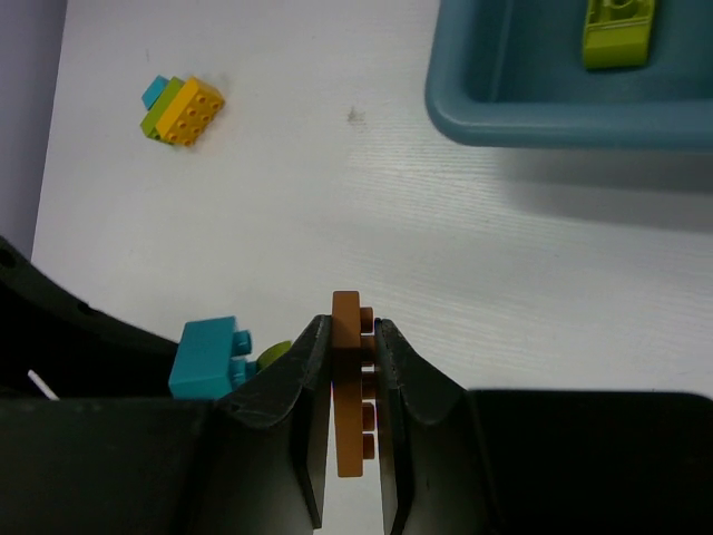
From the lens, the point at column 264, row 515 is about 0.057 metres away.
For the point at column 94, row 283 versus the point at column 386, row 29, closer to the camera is the point at column 386, row 29.
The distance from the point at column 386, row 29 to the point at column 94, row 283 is 0.431 metres.
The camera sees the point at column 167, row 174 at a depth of 0.459 metres.
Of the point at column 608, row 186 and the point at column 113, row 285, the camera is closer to the point at column 608, row 186.
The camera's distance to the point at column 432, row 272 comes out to 0.310 metres.
